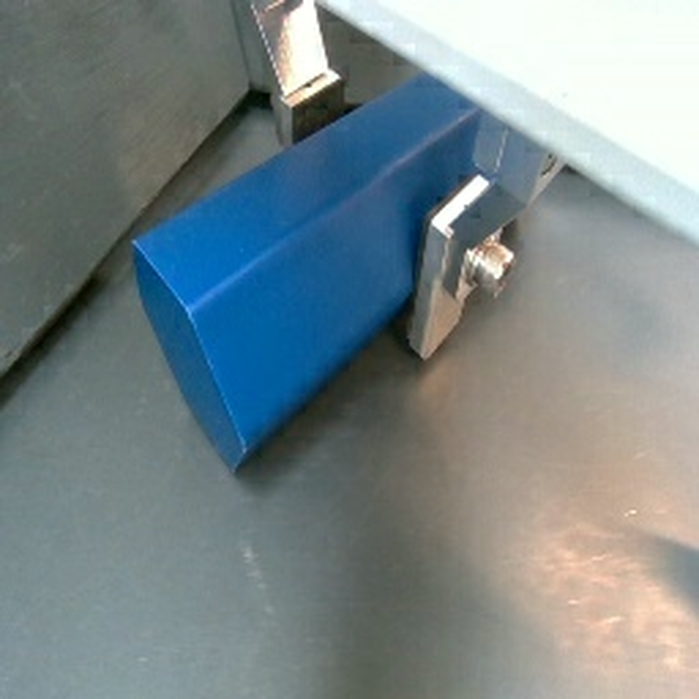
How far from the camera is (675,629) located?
3.89 inches

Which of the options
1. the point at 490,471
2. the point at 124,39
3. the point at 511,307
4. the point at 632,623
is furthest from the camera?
the point at 124,39

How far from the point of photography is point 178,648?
96 mm

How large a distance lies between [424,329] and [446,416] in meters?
0.023

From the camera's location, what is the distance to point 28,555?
10.7cm

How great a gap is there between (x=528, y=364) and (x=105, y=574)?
13.1 centimetres

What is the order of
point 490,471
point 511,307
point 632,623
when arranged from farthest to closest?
1. point 511,307
2. point 490,471
3. point 632,623

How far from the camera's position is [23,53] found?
5.85 inches

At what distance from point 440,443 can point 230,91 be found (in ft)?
0.577

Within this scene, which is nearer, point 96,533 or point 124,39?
point 96,533

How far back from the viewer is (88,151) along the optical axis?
0.159 meters

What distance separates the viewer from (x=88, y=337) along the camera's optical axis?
14.6 cm

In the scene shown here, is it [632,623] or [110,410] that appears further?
[110,410]

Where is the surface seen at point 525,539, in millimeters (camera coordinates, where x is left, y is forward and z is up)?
(-48, 110, -36)

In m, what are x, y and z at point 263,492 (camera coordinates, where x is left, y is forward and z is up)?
(0.021, 0.116, -0.029)

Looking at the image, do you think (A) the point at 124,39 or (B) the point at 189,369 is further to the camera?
(A) the point at 124,39

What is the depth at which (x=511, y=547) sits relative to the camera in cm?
10.9

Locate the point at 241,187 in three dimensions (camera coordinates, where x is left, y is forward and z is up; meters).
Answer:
(0.028, 0.120, 0.035)

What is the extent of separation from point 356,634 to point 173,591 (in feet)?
0.146

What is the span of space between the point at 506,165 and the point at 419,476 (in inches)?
2.69

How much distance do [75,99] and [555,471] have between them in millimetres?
191

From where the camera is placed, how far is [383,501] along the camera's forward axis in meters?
0.115

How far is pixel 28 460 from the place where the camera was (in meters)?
0.121
